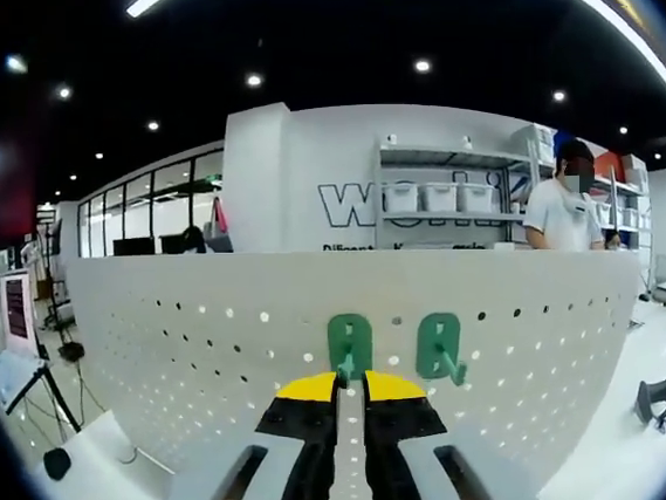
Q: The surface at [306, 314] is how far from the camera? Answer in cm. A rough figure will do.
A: 14 centimetres
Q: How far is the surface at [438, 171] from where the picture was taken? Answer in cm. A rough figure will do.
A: 233 centimetres
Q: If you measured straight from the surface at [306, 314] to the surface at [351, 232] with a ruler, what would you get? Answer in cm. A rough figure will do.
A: 239 centimetres
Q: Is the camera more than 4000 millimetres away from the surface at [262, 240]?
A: Nope
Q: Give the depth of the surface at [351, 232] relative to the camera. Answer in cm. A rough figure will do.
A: 251 centimetres
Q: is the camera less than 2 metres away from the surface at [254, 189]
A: Nope
